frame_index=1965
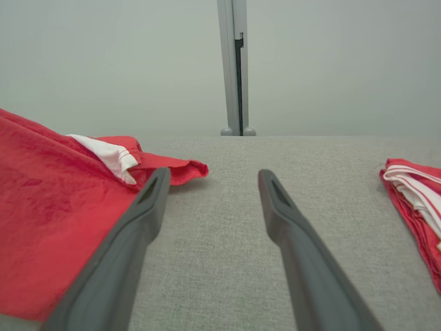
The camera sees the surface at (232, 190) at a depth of 272 millimetres.
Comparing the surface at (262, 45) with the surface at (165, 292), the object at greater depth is the surface at (262, 45).
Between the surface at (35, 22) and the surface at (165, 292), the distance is 871 millimetres.
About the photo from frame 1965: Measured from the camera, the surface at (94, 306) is 52 millimetres away.
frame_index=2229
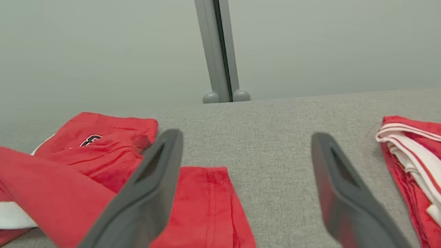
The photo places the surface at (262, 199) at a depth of 272 millimetres.
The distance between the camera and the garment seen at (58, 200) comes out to 250 millimetres.
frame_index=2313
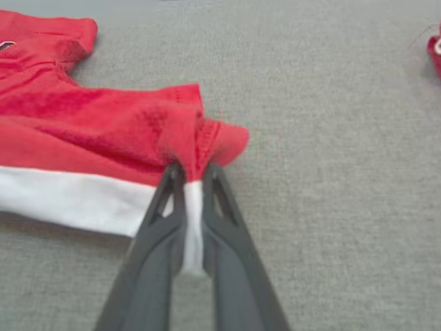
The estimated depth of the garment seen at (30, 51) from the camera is 220 millimetres.
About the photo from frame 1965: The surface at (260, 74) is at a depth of 606 millimetres.
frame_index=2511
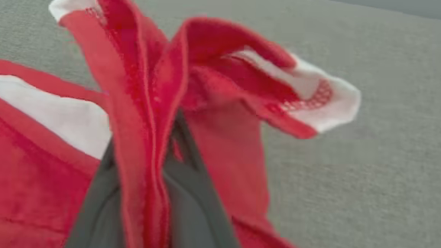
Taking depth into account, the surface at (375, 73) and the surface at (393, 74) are 12 millimetres apart.
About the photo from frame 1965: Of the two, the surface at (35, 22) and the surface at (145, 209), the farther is the surface at (35, 22).
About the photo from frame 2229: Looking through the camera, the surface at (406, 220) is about 231 millimetres away.
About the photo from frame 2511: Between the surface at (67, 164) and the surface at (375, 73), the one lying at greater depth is the surface at (375, 73).
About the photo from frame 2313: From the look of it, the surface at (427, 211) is 161 millimetres from the camera.
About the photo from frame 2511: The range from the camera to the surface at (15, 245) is 160 millimetres.
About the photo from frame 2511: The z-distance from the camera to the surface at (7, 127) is 180 millimetres.
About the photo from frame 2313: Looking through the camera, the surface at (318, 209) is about 164 millimetres away.
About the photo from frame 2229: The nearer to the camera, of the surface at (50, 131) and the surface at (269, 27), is the surface at (50, 131).
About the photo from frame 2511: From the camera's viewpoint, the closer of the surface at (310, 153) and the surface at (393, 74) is the surface at (310, 153).
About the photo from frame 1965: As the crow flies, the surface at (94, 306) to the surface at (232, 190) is 224 millimetres.
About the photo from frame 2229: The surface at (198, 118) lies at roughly 425 millimetres from the camera.
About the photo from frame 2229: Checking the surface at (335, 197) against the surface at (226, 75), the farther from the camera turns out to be the surface at (226, 75).
